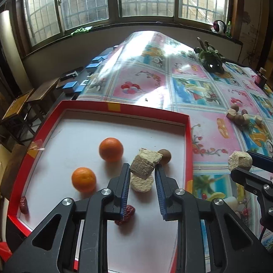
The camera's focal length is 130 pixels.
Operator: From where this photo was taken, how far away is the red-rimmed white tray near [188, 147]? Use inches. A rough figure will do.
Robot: 7 inches
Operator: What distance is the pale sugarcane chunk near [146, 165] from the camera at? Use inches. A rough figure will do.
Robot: 4 inches
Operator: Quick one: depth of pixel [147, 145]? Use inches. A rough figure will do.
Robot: 8 inches
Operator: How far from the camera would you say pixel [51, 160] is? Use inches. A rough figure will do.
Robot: 7 inches
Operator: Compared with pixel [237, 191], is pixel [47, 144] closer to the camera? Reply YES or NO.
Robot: NO
